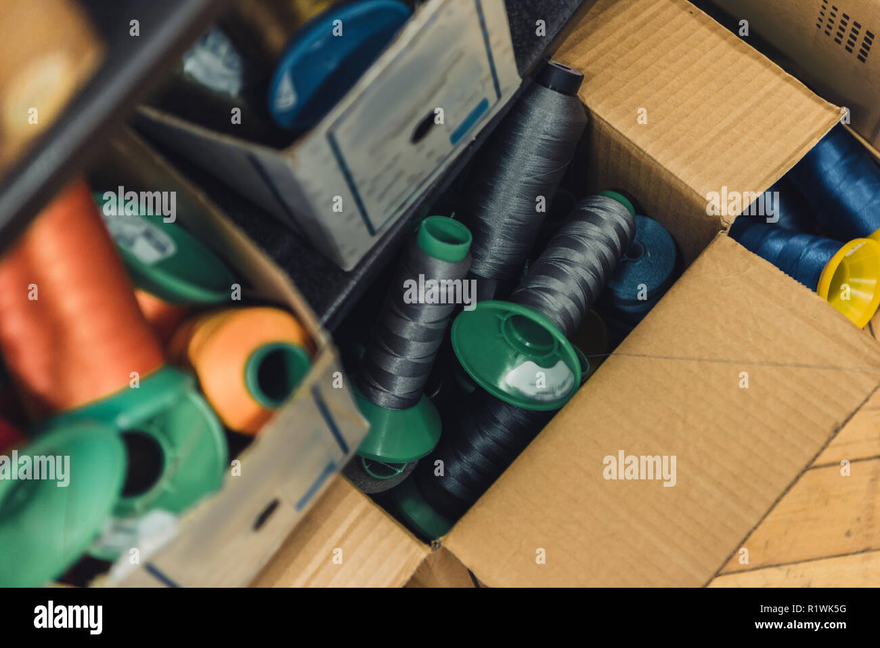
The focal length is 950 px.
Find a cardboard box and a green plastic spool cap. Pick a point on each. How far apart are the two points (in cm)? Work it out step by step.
Cardboard box: pixel (279, 445), depth ≈ 45.0 cm
Green plastic spool cap: pixel (162, 441), depth ≈ 46.3 cm
Gap across the image ≈ 5.9 cm
Depth gap = 46.3 − 45.0 = 1.3 cm
Distance = √(gap across the image² + depth gap²) = √(5.9² + 1.3²) = 6.0 cm
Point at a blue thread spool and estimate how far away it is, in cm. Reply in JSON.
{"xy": [640, 275], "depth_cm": 66.9}
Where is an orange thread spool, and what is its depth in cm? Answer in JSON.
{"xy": [244, 361], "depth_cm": 46.8}
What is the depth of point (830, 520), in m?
0.628
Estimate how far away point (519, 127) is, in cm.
63.0
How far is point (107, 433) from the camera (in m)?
0.436
